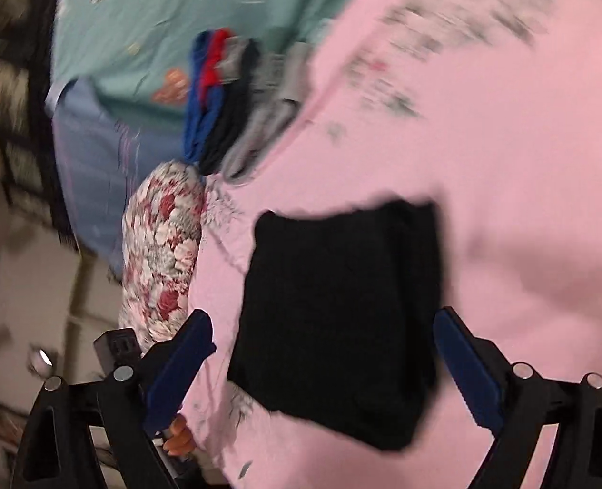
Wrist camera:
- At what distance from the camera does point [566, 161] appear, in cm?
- approx. 12.3 cm
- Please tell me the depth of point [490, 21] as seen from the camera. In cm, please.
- approx. 18.1 cm
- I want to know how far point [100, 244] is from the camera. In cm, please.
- approx. 153.3 cm
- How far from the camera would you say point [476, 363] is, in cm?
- approx. 7.3 cm
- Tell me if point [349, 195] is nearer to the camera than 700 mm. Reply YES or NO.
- YES
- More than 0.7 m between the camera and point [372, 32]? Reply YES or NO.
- NO
